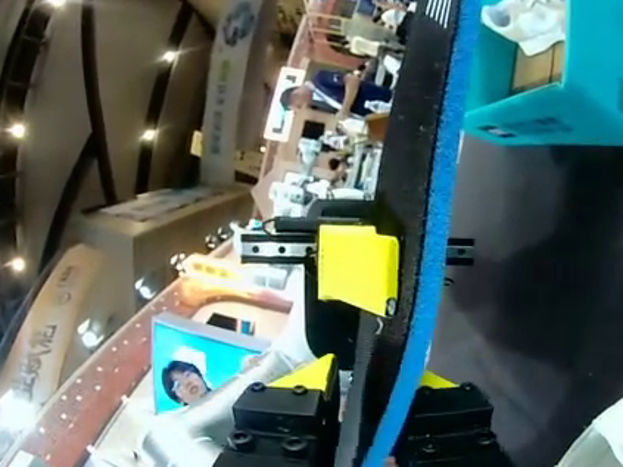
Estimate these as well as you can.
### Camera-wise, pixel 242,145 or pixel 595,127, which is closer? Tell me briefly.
Pixel 595,127 is closest.

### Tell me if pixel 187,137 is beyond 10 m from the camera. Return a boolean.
False

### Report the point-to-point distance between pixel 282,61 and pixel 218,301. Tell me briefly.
Looks like 5.31 m.

